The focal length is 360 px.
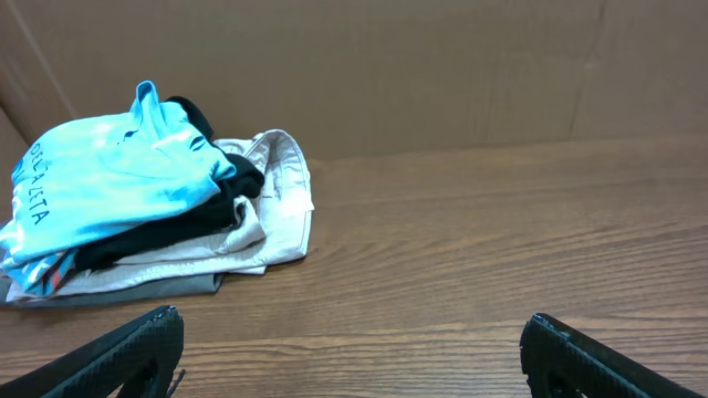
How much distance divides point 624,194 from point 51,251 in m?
0.62

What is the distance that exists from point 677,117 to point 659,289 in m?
0.44

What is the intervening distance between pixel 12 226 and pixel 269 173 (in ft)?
0.86

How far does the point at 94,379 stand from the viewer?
0.06m

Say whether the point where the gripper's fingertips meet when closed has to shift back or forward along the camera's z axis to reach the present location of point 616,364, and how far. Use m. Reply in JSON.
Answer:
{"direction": "back", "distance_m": 0.030}

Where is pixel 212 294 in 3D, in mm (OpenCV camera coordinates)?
(-140, 93, 351)

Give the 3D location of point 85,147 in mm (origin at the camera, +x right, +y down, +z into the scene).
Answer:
(-290, -57, 382)

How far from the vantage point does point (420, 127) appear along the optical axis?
594 mm

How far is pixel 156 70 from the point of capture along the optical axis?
53.5cm

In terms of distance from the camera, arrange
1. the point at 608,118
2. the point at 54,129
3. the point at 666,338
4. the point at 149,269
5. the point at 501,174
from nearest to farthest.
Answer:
the point at 666,338
the point at 149,269
the point at 54,129
the point at 501,174
the point at 608,118

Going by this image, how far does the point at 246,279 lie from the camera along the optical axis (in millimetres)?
367

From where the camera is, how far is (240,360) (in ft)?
0.93

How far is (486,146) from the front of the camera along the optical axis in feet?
2.02

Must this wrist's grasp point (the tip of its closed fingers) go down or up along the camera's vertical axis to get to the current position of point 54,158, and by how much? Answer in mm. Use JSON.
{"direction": "up", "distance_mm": 77}

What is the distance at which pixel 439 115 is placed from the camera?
58.4 centimetres

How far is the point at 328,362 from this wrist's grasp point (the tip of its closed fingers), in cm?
20.7

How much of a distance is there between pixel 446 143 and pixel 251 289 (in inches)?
16.01

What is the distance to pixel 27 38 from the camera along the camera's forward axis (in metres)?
0.51

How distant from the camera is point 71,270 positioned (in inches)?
13.12

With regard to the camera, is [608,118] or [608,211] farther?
[608,118]

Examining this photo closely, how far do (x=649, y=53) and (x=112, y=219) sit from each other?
742 millimetres

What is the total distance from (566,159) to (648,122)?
0.19 meters

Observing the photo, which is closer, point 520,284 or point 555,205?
point 520,284

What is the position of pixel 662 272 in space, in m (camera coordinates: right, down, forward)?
(0.287, 0.068, 0.334)

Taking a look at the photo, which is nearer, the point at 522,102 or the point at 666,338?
the point at 666,338

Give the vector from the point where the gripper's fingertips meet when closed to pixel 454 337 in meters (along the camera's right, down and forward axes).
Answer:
(0.081, 0.078, 0.195)

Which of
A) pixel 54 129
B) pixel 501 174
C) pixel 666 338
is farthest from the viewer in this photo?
pixel 501 174
